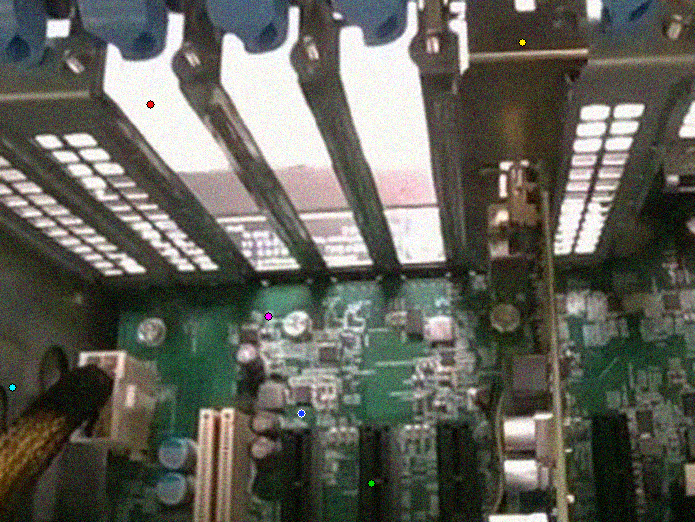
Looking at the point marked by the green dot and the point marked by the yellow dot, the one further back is the point marked by the green dot.
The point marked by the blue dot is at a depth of 24 cm.
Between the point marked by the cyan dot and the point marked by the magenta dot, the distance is 7 cm.
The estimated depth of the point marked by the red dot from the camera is 16 cm.
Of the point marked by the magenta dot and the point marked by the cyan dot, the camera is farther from the point marked by the magenta dot.
